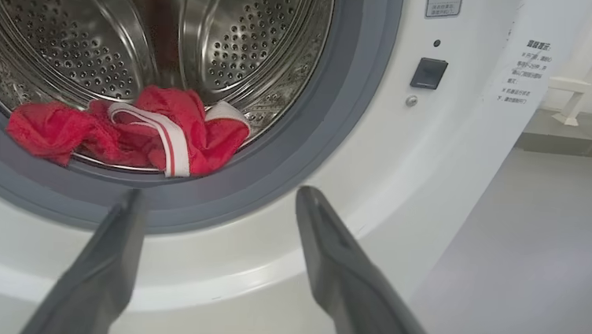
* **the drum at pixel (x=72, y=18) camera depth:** 52.6cm
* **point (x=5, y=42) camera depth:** 50.5cm
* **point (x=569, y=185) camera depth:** 140.9cm
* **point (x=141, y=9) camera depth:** 54.1cm
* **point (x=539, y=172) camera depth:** 144.3cm
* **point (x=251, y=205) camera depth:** 33.3cm
